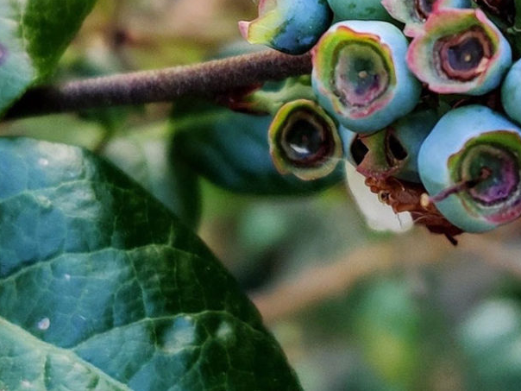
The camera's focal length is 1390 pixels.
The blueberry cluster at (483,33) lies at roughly ten centimetres from the camera.
